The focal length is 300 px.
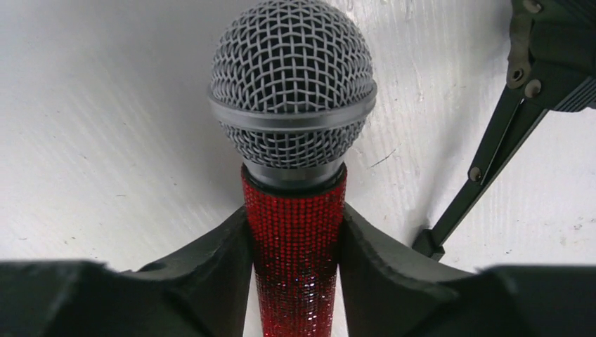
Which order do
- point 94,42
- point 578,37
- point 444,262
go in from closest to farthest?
point 578,37 < point 94,42 < point 444,262

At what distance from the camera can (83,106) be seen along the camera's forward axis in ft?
0.407

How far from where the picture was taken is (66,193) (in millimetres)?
145

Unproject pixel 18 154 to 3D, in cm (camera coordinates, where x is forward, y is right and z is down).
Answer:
(13.3, -12.4, -0.7)

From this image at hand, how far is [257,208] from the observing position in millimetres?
107

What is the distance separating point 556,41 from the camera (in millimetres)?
92

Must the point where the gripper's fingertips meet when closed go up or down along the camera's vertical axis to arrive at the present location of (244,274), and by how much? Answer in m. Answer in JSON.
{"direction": "down", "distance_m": 0.022}

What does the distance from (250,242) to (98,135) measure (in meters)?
0.081

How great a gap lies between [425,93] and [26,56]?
0.521 feet

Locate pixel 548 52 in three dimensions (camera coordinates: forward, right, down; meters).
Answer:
(0.095, 0.079, -0.038)

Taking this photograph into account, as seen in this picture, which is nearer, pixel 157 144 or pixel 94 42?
pixel 94 42

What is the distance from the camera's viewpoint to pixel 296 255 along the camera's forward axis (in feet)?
0.372

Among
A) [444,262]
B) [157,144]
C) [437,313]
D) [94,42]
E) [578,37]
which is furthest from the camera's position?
[444,262]

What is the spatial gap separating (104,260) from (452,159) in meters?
0.194

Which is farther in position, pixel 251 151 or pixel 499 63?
pixel 499 63

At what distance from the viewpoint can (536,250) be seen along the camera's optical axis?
0.617 feet

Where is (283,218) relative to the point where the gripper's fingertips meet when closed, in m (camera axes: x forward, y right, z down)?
(-0.045, -0.004, -0.001)

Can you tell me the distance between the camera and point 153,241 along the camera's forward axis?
0.164 meters

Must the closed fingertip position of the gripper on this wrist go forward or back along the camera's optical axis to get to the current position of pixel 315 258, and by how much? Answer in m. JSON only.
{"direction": "back", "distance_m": 0.033}

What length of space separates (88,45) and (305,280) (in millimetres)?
123

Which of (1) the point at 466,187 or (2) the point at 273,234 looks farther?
(1) the point at 466,187

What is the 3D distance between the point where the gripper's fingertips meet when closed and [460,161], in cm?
8.5

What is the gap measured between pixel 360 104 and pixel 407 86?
2.19 inches

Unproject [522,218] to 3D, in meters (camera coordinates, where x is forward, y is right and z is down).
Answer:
(0.173, 0.129, 0.027)

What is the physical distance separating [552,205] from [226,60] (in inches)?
7.53

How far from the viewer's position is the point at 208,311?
7.1 cm

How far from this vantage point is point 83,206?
15.0 centimetres
